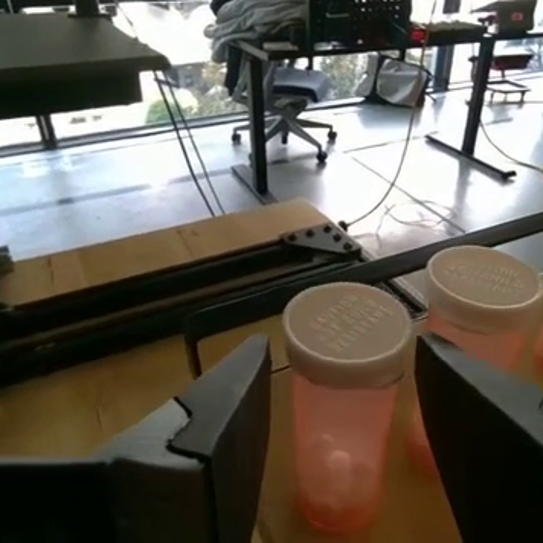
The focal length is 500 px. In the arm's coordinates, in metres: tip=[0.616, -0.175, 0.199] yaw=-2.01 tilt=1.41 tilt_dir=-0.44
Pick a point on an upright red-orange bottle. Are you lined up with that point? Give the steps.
Upright red-orange bottle: pixel (339, 414)
Where the gripper would land if lowered straight down: (352, 354)
Offset right in the picture ≈ -0.003 m
Offset up in the picture ≈ -0.012 m
Picture right, in the arm's axes = (cos(yaw), sin(yaw)) = (cos(-2.01), sin(-2.01)) = (-0.425, -0.905)
Picture up, in the arm's axes = (-sin(yaw), cos(yaw)) = (0.905, -0.425)
Move = offset right · picture right + offset up · picture up = -0.003 · (-0.425, -0.905) + (-0.012) · (0.905, -0.425) = (-0.010, 0.008) m
Goal = tip + move = (0.616, -0.175) + (-0.010, 0.008) = (0.606, -0.167) m
Distance to move = √((-0.010)² + 0.008²) = 0.013 m
Lined up (within 0.02 m)? 0.013 < 0.02, so yes
